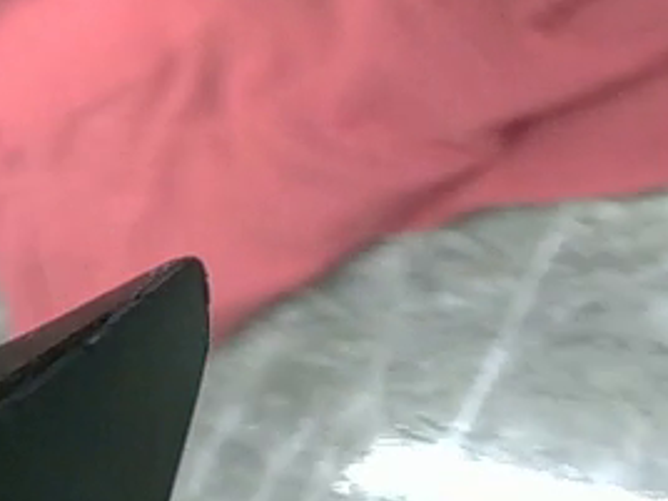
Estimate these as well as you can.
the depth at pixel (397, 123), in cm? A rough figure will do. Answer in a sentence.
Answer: The estimated depth of pixel (397, 123) from the camera is 33 cm.
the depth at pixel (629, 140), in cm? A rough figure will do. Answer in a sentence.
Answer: The estimated depth of pixel (629, 140) from the camera is 30 cm.
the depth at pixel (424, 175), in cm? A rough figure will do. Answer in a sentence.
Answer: The estimated depth of pixel (424, 175) from the camera is 33 cm.
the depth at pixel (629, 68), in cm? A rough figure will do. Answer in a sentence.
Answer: The estimated depth of pixel (629, 68) from the camera is 29 cm.
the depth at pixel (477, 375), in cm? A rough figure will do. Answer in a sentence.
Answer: The estimated depth of pixel (477, 375) from the camera is 33 cm.
